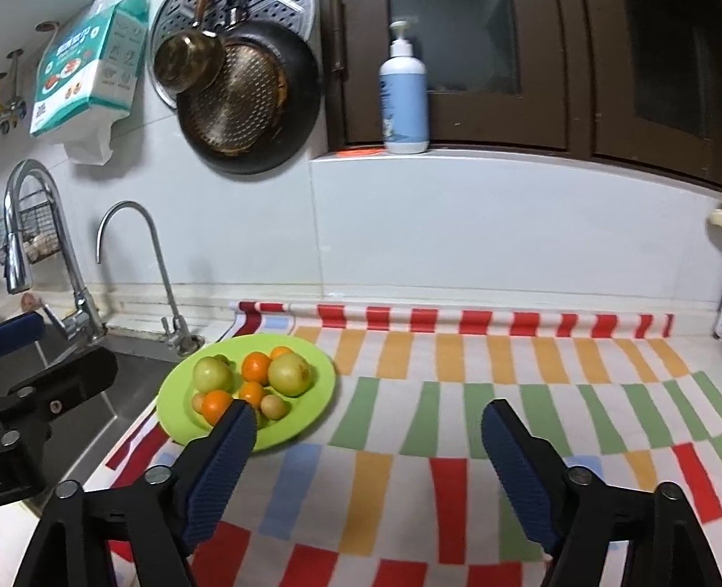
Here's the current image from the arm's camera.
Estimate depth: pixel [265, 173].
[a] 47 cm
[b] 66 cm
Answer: [a]
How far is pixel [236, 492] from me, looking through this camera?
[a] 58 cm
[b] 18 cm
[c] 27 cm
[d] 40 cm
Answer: [c]
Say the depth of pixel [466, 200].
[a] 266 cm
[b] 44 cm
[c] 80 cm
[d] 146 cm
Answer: [b]
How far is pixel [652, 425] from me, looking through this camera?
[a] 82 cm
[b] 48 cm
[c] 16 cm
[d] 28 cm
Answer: [d]
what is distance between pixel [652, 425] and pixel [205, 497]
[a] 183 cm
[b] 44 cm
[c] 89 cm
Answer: [b]
